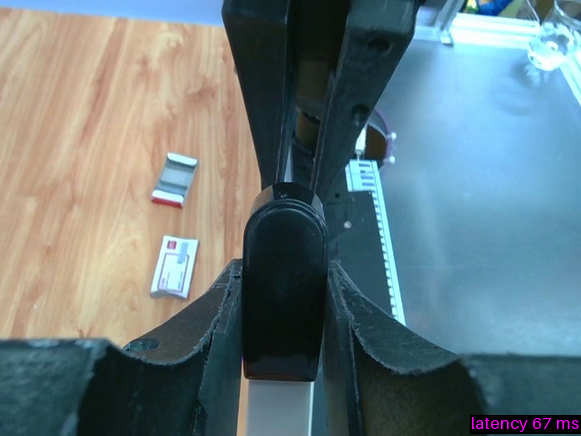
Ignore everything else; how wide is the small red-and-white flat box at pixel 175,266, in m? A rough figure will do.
0.04
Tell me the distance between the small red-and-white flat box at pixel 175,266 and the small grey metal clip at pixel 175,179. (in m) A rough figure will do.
0.12
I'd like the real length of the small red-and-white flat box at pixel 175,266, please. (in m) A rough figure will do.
0.06
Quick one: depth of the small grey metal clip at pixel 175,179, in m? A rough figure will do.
0.48
